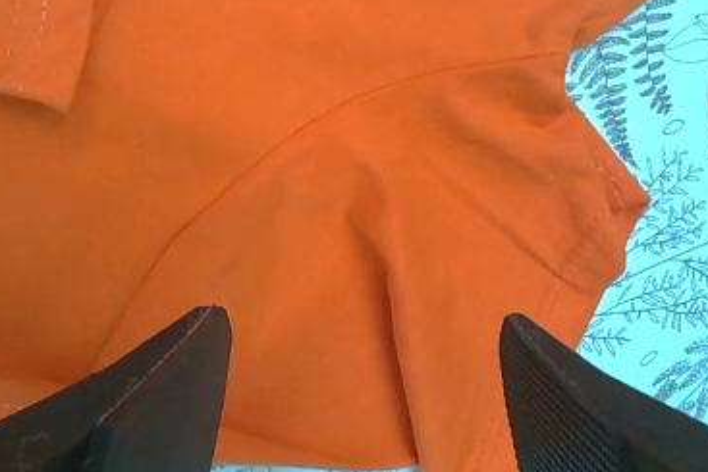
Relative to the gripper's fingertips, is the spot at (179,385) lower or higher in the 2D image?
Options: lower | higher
lower
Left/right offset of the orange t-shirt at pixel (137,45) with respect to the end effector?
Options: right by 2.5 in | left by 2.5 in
left by 2.5 in
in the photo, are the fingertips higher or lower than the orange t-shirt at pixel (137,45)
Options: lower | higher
lower
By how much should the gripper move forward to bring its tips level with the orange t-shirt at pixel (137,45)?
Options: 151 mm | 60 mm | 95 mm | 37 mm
95 mm
